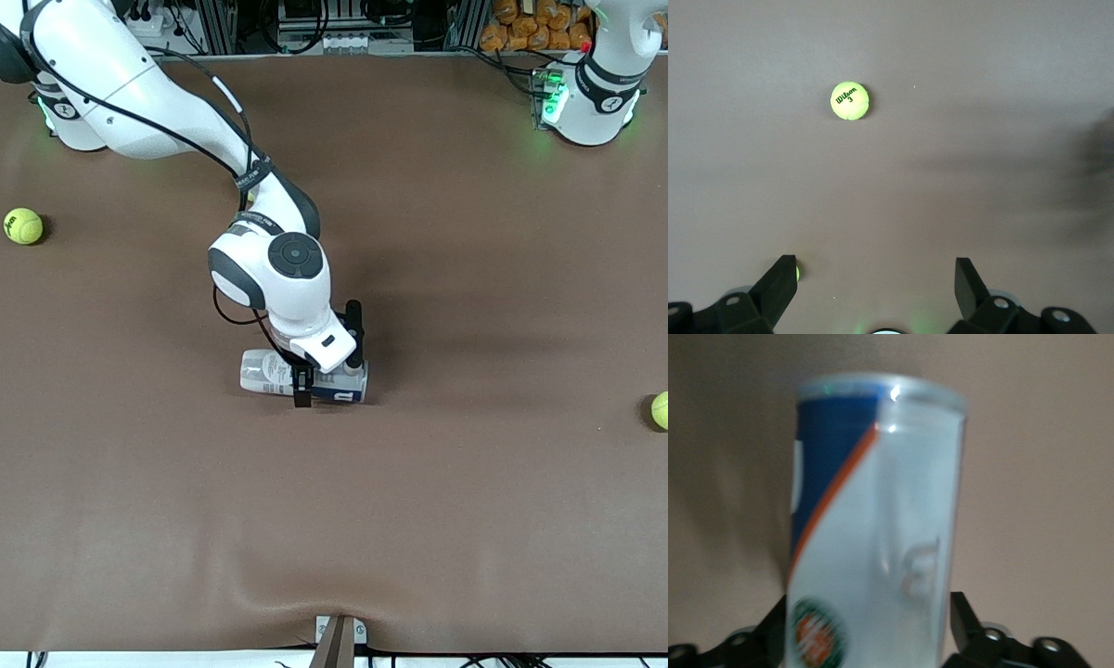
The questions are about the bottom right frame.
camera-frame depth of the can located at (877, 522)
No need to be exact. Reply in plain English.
It's about 11 cm away.
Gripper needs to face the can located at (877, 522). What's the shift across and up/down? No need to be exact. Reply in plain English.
Move 0 cm to the right and 6 cm up.
